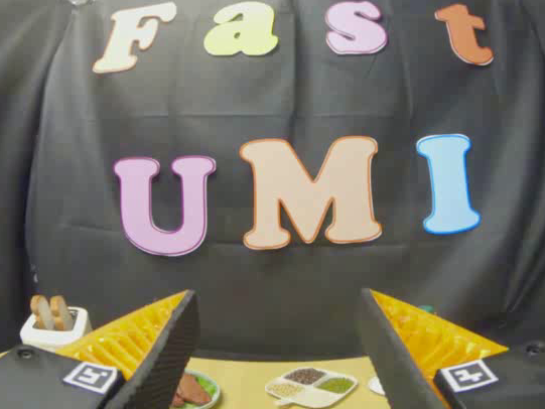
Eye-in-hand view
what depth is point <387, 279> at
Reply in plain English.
0.779 metres from the camera.
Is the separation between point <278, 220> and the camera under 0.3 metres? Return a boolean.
false
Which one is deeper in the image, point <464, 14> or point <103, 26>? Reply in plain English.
point <103, 26>
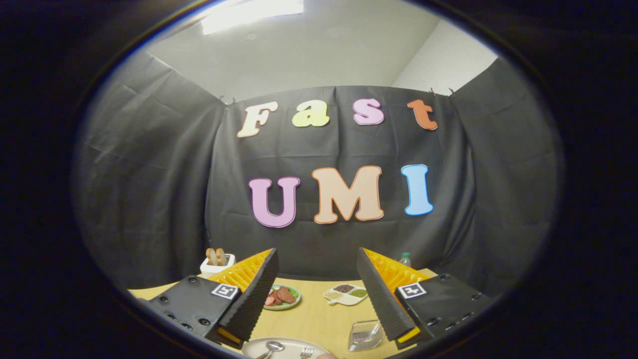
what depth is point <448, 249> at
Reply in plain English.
0.628 metres from the camera.
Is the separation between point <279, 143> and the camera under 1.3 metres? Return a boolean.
true
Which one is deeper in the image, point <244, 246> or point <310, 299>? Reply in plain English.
point <244, 246>
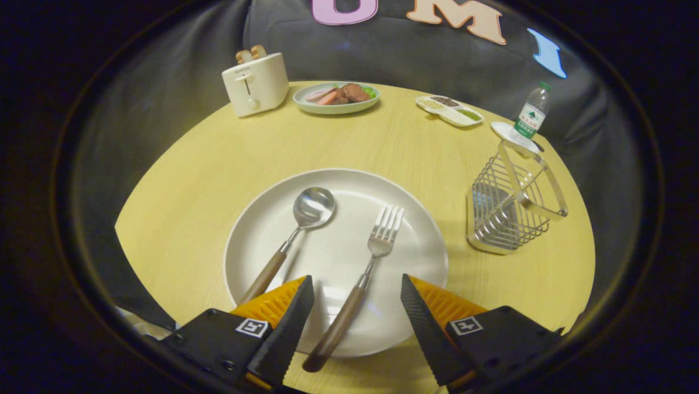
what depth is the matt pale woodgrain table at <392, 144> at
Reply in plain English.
0.319 metres from the camera.
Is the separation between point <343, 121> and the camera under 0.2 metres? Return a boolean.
false
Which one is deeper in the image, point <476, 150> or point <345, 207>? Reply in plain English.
point <476, 150>
